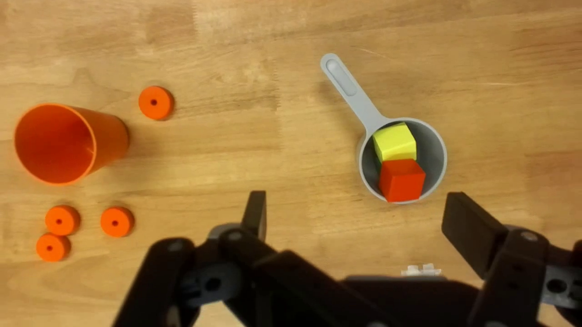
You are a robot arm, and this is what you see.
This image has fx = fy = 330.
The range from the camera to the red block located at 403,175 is twelve inches.
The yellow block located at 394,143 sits thirteen inches from the camera.
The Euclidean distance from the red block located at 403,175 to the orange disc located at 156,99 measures eleven inches.
